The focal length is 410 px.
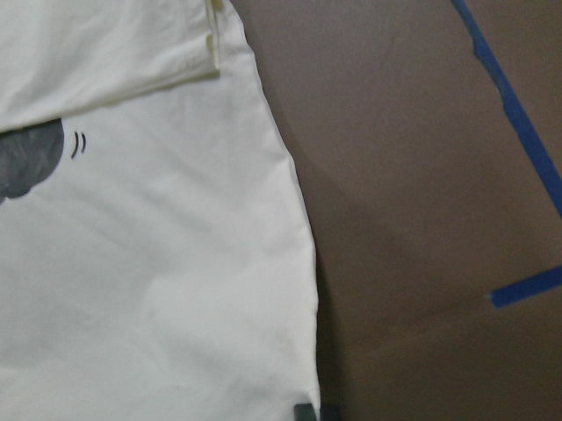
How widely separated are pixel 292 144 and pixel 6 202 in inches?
9.54

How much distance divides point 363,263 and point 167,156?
6.27 inches

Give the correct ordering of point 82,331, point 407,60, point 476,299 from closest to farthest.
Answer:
point 476,299 < point 407,60 < point 82,331

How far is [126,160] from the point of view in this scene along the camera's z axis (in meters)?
0.30

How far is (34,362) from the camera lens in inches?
11.39

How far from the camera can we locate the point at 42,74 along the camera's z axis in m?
0.34

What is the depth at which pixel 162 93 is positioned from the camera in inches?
12.10

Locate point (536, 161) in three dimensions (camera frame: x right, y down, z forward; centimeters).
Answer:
(15.0, -2.8, 23.9)

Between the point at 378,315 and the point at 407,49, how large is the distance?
6.81 inches

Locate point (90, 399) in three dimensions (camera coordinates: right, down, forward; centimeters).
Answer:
(-12.7, 12.6, 26.8)

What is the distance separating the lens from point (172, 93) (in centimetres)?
30.6

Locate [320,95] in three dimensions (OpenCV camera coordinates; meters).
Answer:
(0.027, -0.078, 0.278)

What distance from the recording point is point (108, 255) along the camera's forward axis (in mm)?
295

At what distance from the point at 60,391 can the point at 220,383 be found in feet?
0.41

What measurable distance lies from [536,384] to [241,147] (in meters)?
0.23

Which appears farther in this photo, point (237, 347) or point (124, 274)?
point (124, 274)

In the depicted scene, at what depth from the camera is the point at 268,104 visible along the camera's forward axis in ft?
0.94

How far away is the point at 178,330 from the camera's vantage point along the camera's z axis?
25.8 cm

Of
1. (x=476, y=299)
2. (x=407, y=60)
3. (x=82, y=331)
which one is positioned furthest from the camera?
(x=82, y=331)

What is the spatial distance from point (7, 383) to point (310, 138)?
10.88 inches

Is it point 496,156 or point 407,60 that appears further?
point 407,60

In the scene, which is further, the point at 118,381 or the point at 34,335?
the point at 34,335

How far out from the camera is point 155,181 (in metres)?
0.29
